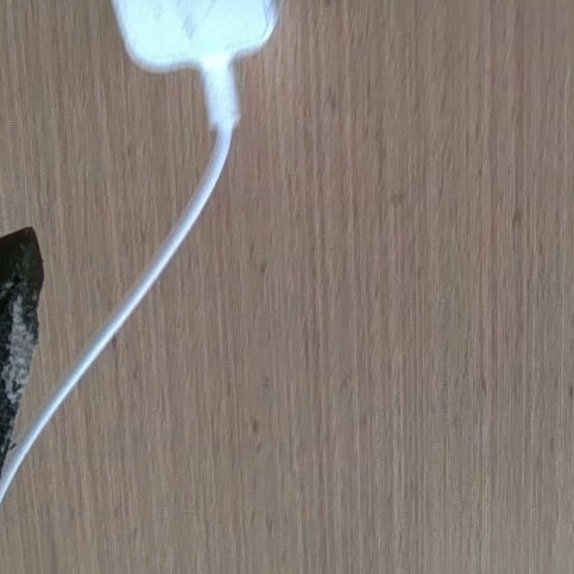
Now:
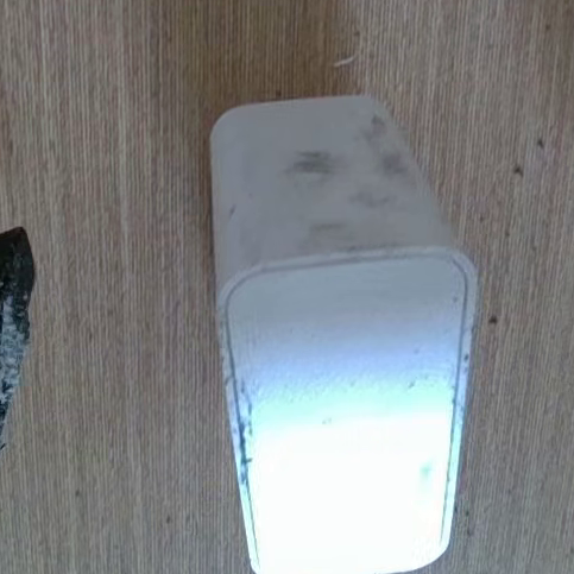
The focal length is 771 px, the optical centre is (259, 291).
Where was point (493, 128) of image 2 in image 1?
out of view
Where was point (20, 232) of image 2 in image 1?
on the gripper
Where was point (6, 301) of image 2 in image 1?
on the gripper
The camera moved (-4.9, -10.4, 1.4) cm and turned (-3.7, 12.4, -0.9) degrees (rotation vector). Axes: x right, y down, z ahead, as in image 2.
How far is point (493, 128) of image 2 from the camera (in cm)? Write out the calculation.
Same point in image 1: out of view, so can't triangulate
Depth by eye ~ 13.3 cm
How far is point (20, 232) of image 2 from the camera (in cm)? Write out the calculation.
Same point in image 1: it moves with the camera, so can't triangulate
Depth by eye ~ 11.1 cm
